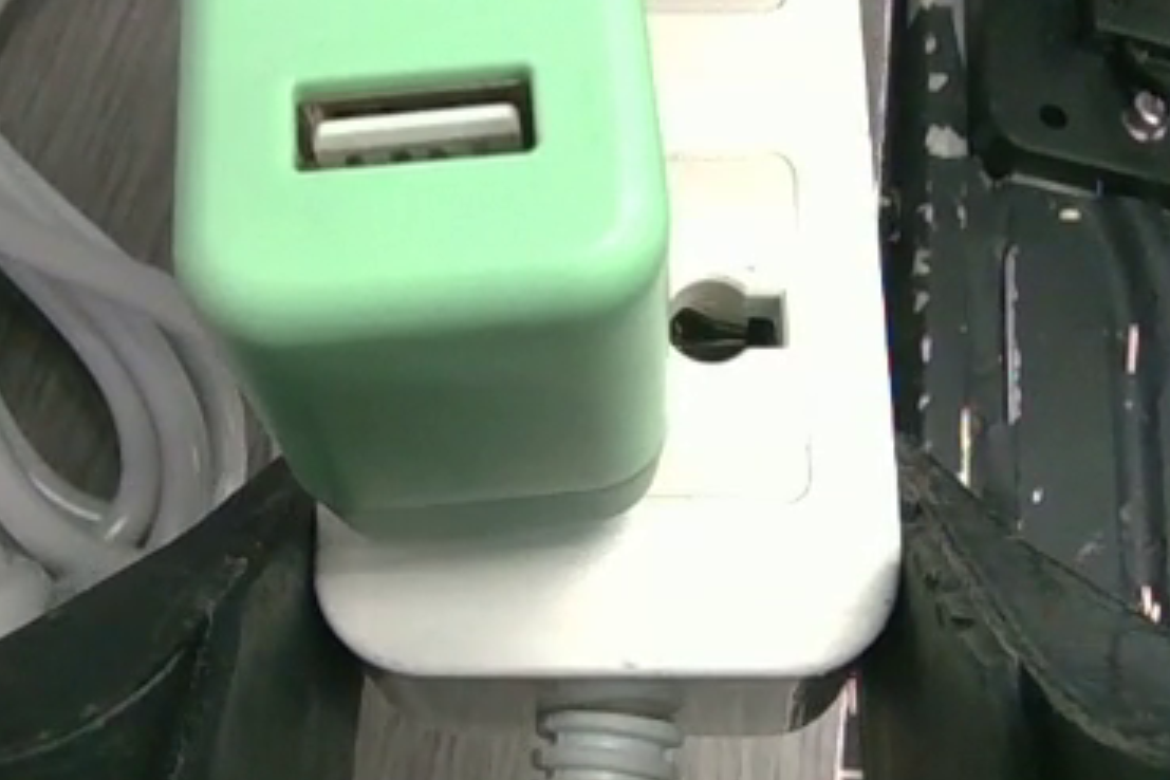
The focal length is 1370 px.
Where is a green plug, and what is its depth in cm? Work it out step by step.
Position in the image: (416, 248)
Edges: (179, 125), (657, 125)
Span in the image = 657 - 179 = 478 px
Physical span ≈ 2.5 cm
Distance from the camera = focal length × physical span / span in the image = 1370 × 2.5 / 478 = 7.2 cm
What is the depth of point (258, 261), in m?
0.07
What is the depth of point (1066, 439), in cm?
25.6
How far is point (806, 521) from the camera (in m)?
0.11
